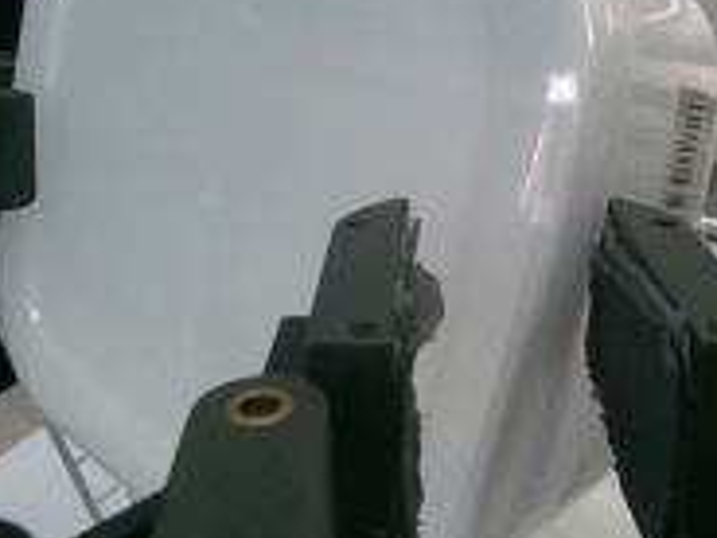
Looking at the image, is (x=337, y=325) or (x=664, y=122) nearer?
(x=337, y=325)

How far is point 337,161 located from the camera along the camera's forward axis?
0.447ft

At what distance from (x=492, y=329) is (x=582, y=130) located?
2.6cm

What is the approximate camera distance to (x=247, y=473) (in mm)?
61

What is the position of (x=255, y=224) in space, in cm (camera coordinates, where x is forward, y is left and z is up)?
(15.7, 1.8, 0.8)

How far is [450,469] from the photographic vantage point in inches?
4.37

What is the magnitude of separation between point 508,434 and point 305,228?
0.057 metres

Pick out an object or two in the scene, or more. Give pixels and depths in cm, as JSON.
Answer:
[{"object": "container", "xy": [266, 107], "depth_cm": 14.9}]

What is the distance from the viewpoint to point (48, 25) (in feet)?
0.591

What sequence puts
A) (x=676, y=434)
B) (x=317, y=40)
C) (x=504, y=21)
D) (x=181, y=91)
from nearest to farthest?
(x=676, y=434)
(x=504, y=21)
(x=317, y=40)
(x=181, y=91)

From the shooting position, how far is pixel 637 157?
117 mm

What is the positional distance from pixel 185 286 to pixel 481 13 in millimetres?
90

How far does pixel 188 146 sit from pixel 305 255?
0.121ft

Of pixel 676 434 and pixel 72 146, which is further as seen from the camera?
pixel 72 146

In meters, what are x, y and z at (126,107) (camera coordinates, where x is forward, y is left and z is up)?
(0.173, 0.046, 0.033)

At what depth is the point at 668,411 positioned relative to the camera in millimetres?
73

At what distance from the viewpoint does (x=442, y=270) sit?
0.112m

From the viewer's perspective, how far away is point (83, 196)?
18.5cm
